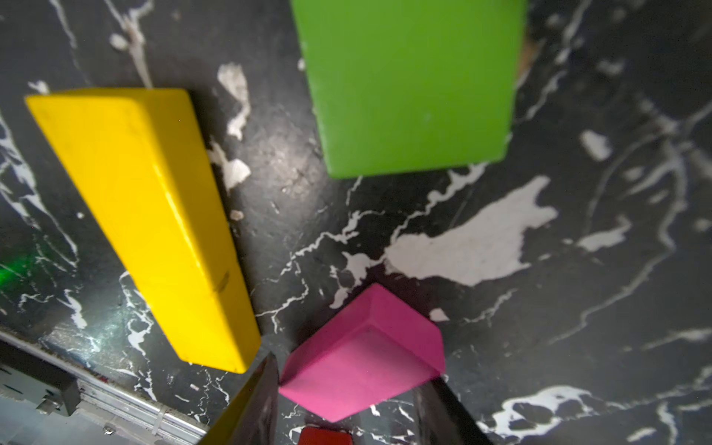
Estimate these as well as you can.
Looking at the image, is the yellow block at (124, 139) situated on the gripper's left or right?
left
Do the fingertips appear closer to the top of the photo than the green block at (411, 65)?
no
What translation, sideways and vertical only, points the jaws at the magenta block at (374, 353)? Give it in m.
right by 0.008, up by 0.025
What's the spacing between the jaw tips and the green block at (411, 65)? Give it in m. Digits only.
0.094
